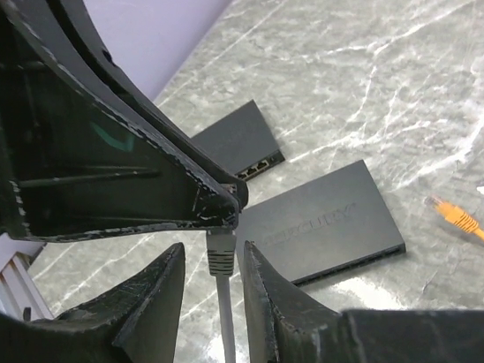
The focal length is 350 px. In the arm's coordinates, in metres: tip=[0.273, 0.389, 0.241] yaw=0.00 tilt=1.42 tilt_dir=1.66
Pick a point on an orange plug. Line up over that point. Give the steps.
Orange plug: pixel (452, 212)
Spot straight below the gripper: (213, 254)
Error right in the image ≈ 0.118 m
Error up in the image ≈ 0.088 m
Image right, in the arm's axes = (cos(yaw), sin(yaw)) = (cos(0.00), sin(0.00)) = (1.000, 0.000)
Image up, in the arm's axes = (-sin(yaw), cos(yaw)) = (0.000, 1.000)
Move = error right × image right + error up × image up = 0.118 × (1.000, 0.000) + 0.088 × (0.000, 1.000) = (0.118, 0.088) m
Target = tip + move = (0.273, 0.389) + (0.118, 0.088) = (0.391, 0.477) m
Distance to move = √(0.118² + 0.088²) = 0.147 m
Lined up before the move (within 0.02 m)? 0.147 ≥ 0.02, so no
